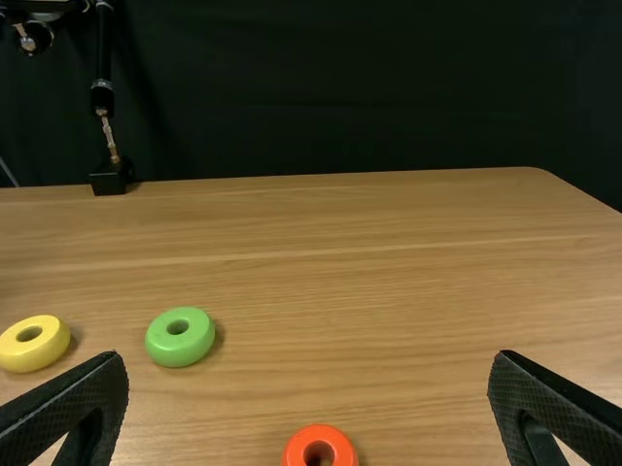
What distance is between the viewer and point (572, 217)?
484 mm

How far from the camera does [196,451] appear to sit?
232mm

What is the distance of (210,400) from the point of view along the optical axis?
26.3cm

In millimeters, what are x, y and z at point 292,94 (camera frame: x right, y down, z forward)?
(-22, -242, 649)

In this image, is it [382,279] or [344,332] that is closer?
[344,332]

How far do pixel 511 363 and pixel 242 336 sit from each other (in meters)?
0.26

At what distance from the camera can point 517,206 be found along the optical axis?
20.36 inches

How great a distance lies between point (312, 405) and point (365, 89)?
0.54 m

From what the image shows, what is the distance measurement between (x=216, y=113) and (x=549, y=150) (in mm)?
619

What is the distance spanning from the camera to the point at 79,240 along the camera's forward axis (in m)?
0.45

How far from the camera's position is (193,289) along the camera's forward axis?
36.8cm

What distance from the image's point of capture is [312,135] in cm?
68.4

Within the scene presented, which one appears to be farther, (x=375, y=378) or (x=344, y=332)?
(x=344, y=332)

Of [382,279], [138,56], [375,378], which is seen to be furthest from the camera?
[138,56]

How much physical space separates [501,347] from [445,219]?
0.711 ft

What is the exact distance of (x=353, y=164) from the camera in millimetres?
711

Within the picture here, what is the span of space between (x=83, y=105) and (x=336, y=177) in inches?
17.70

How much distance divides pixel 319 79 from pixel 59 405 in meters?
0.64

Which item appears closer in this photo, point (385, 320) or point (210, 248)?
point (385, 320)

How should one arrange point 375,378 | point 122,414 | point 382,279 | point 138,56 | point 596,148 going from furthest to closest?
1. point 596,148
2. point 138,56
3. point 382,279
4. point 375,378
5. point 122,414

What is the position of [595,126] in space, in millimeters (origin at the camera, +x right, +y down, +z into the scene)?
(532, -198, 683)

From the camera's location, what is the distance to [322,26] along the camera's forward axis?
60.0cm

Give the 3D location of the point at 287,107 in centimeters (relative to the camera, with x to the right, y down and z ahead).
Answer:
(-3.1, -22.3, 65.9)
